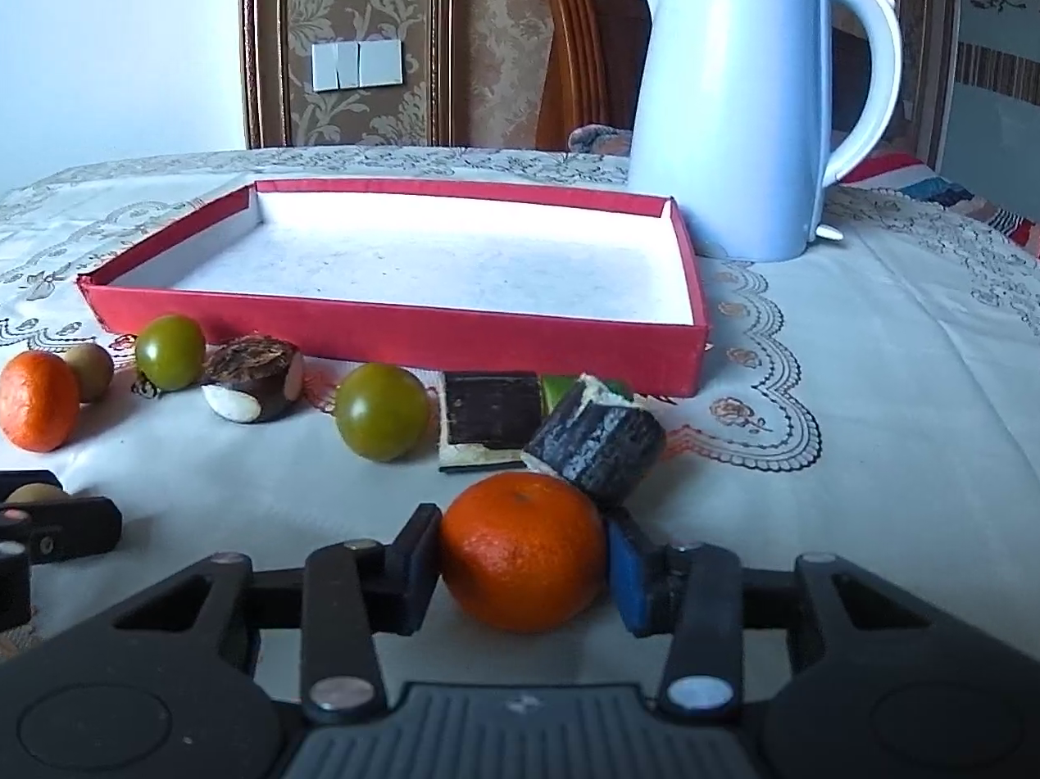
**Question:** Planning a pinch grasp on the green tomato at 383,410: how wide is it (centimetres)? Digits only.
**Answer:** 3.3

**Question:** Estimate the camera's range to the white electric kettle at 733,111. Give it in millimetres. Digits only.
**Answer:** 369

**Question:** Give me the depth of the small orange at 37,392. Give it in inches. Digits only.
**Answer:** 7.4

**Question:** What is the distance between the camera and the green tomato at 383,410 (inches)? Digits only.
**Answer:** 7.9

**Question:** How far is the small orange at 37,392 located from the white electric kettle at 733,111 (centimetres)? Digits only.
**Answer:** 42.4

